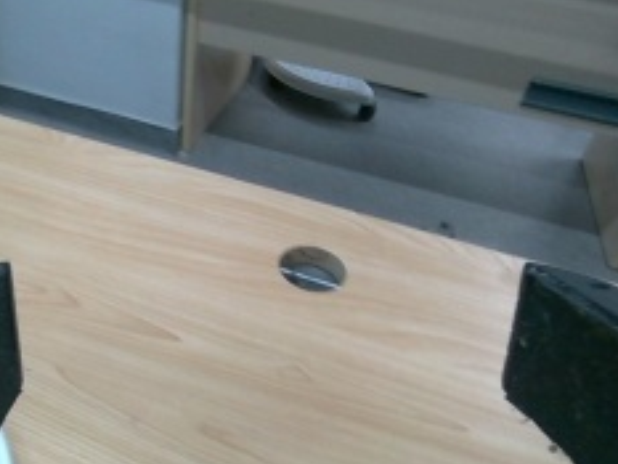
Quick one: how much further out is the spot at (189,75) than the spot at (72,414)? Report lengths in centimeters. No need to be exact.
=> 119
Quick one: how much further out is the spot at (123,144) than the spot at (412,433)? Report lengths in centimeters. No need to be exact.
=> 125
Quick one: how much further out is the spot at (253,99) than the spot at (359,414)? Report lengths in centimeters. No need to be exact.
=> 161
Please tell me the depth of the spot at (210,452) as seen from the camera. Report lengths in centimeters. No need to be exact.
=> 30
Can you measure the spot at (412,433) to the spot at (359,414)? Report lengths in centimeters. No need to be exact.
=> 3
